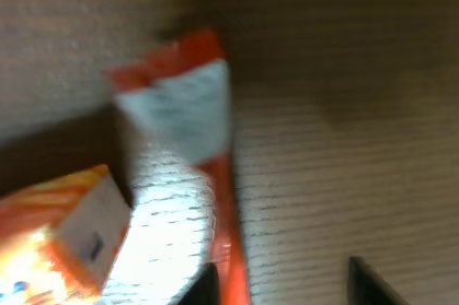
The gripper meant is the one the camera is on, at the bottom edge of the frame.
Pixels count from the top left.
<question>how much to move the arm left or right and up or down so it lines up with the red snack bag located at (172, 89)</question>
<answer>Correction is 3.5 centimetres to the left and 4.3 centimetres up.</answer>
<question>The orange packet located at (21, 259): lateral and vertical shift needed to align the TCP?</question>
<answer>Go 5.7 centimetres to the left and 1.8 centimetres up.</answer>
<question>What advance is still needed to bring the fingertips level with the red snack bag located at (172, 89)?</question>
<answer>Approximately 4.7 centimetres.</answer>
